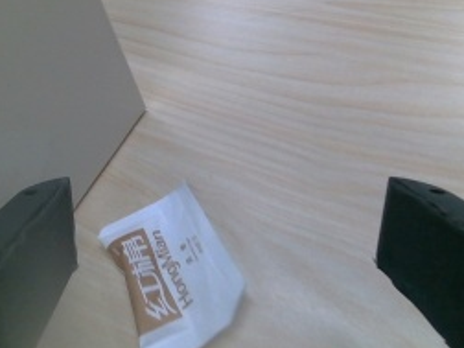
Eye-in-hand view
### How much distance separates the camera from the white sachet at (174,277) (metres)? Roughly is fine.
The z-distance from the camera to the white sachet at (174,277) is 0.17 m.

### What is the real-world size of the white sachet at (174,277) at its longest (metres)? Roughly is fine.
The physical length of the white sachet at (174,277) comes to roughly 0.07 m.

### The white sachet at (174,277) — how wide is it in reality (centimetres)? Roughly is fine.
The estimated width of the white sachet at (174,277) is 5 cm.

